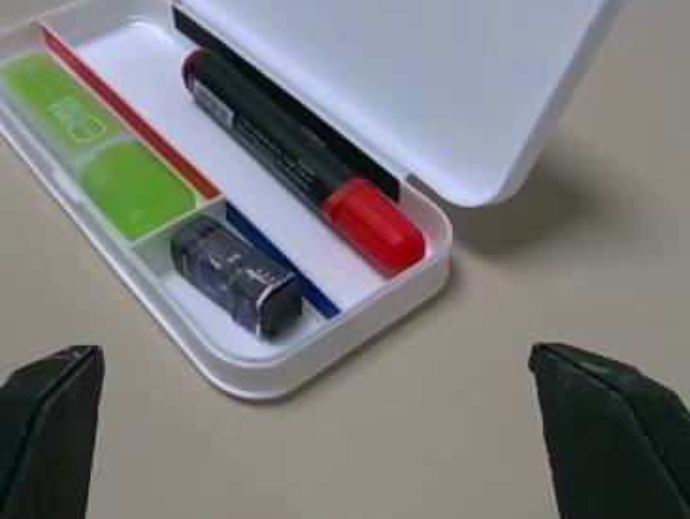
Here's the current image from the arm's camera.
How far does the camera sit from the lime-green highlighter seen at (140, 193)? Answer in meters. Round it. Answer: About 0.24 m
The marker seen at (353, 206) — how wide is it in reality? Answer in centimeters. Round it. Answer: About 2 cm
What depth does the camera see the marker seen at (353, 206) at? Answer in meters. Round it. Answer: About 0.23 m
